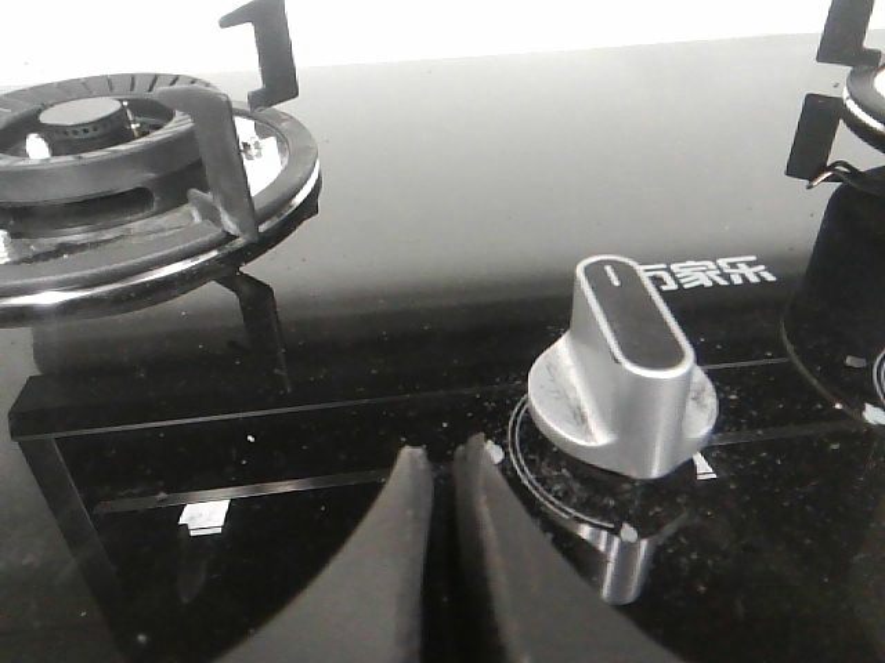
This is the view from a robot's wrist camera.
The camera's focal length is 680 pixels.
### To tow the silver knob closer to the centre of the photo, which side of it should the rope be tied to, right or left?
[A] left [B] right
A

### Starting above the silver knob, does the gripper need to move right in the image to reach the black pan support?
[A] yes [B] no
B

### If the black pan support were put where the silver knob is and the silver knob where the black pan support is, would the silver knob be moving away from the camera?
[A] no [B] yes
B

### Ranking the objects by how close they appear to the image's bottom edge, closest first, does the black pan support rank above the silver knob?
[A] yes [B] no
B

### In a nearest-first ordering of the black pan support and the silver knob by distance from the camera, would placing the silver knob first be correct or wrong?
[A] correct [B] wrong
A

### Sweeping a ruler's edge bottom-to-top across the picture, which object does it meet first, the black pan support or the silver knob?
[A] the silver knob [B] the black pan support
A

